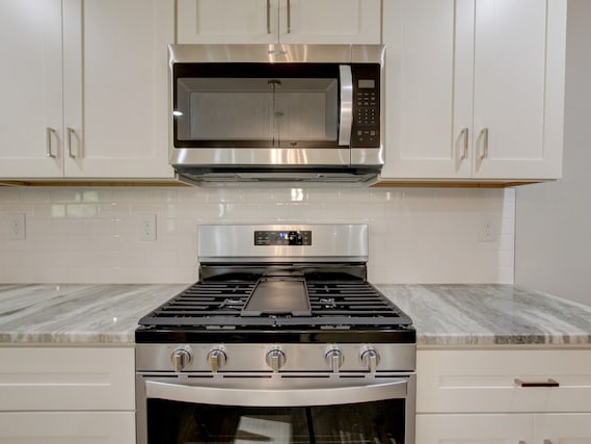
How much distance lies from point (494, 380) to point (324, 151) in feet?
2.92

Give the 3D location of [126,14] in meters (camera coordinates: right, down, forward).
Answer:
(-0.62, -0.76, 1.33)

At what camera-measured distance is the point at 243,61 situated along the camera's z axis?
4.23 ft

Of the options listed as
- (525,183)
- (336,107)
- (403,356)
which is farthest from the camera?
(525,183)

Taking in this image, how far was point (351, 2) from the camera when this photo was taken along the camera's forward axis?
131cm

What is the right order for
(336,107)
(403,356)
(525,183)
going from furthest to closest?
(525,183) → (336,107) → (403,356)

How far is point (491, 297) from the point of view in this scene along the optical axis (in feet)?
4.52

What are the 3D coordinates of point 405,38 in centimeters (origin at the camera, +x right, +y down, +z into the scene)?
(41, -67, 130)

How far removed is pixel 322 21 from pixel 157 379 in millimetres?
1309

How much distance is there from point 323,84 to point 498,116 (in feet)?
2.17

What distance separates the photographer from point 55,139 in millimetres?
1353

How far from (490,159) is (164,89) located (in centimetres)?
124

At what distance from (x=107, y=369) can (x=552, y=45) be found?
6.01 ft

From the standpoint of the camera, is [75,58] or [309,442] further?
[75,58]

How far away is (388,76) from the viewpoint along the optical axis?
1.30 meters

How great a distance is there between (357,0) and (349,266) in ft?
3.47

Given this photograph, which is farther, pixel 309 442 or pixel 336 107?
pixel 336 107

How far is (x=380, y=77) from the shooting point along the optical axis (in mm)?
1271

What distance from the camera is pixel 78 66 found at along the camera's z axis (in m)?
1.34

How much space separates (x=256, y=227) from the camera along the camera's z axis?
1599 mm

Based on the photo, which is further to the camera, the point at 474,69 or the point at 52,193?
the point at 52,193

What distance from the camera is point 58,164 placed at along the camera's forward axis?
53.6 inches

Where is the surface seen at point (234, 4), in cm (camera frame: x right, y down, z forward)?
(-22, -80, 132)
